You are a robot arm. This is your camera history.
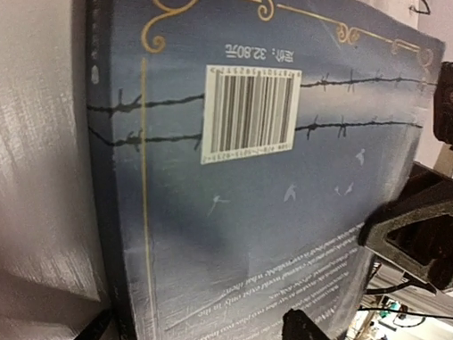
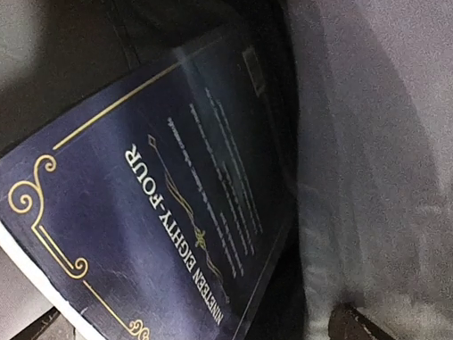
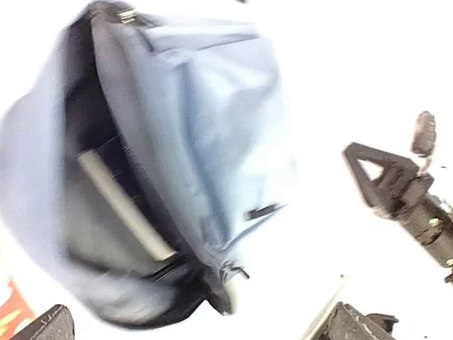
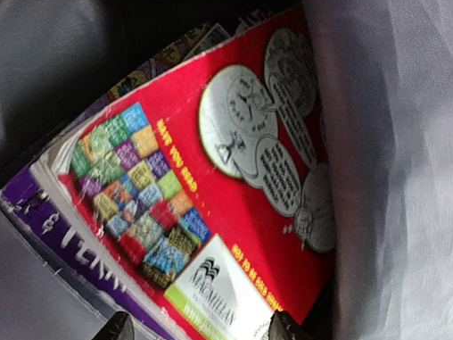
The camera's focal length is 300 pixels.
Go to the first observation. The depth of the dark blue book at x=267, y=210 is 0.10 m.
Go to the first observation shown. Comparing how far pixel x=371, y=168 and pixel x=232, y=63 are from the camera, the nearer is pixel x=232, y=63.
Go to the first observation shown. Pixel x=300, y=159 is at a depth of 0.10 m.
